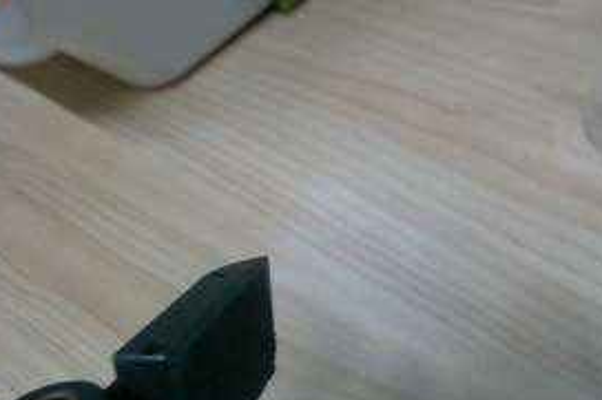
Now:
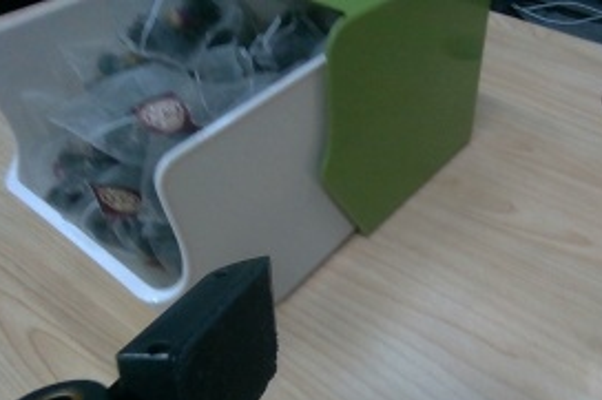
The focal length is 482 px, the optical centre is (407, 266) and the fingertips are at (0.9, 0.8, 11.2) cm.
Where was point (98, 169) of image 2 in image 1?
out of view
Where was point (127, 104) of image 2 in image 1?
out of view
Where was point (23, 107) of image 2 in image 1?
out of view
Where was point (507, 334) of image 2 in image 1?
[455, 94]
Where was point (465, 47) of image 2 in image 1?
out of view
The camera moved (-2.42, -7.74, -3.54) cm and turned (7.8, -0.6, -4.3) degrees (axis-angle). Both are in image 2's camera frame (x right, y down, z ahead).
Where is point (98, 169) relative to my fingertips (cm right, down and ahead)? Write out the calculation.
Match in image 1: out of view, so can't triangulate
Depth ≈ 21.5 cm
Right of the camera = (x - centre x) · depth / focal length = (98 - 407) · 21.5 / 482 = -13.8 cm
Down from the camera = (y - centre y) · depth / focal length = (169 - 266) · 21.5 / 482 = -4.3 cm
From the fingertips = (right, down, depth) - fingertips = (-13.8, -4.3, 21.5) - (0.9, 0.8, 11.2) = (-14.7, -5.1, 10.3) cm
If I closed now, would that point be between the fingertips? no
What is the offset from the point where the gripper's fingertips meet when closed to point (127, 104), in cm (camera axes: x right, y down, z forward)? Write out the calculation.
Match in image 1: out of view, so can't triangulate
Depth ≈ 20.1 cm
Right of the camera = (x - centre x) · depth / focal length = (127 - 407) · 20.1 / 482 = -11.7 cm
Down from the camera = (y - centre y) · depth / focal length = (104 - 266) · 20.1 / 482 = -6.8 cm
From the fingertips = (right, down, depth) - fingertips = (-11.7, -6.8, 20.1) - (0.9, 0.8, 11.2) = (-12.6, -7.6, 8.9) cm
If I closed now, would that point be between the fingertips? no
